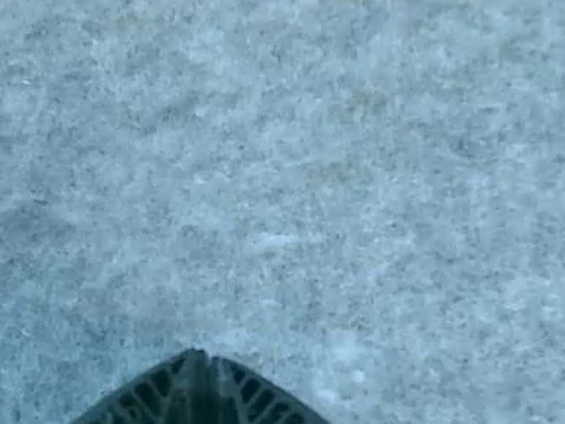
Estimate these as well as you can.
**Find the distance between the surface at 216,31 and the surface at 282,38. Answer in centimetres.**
Straight-line distance, the surface at 216,31 to the surface at 282,38: 1.8 centimeters.

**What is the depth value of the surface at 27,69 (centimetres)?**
In this image, the depth of the surface at 27,69 is roughly 17.9 centimeters.

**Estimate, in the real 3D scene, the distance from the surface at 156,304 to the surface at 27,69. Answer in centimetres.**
As the crow flies, the surface at 156,304 to the surface at 27,69 is 7.6 centimeters.

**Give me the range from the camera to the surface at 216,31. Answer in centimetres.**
The scene depth at the surface at 216,31 is 17.5 centimeters.

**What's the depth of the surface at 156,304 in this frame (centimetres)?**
From where the picture was taken, the surface at 156,304 is about 15.4 centimeters away.

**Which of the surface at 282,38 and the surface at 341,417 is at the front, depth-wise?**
Between the surface at 282,38 and the surface at 341,417, the lens is nearest to the surface at 341,417.

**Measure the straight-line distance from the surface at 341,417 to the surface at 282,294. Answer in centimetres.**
A string stretched from the surface at 341,417 to the surface at 282,294 would measure 3.0 centimeters.

